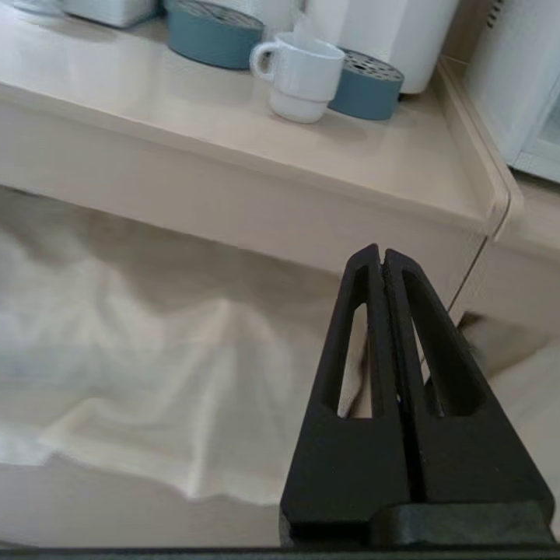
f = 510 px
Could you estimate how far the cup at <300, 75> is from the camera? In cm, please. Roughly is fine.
~50 cm

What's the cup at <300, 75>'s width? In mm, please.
~83 mm

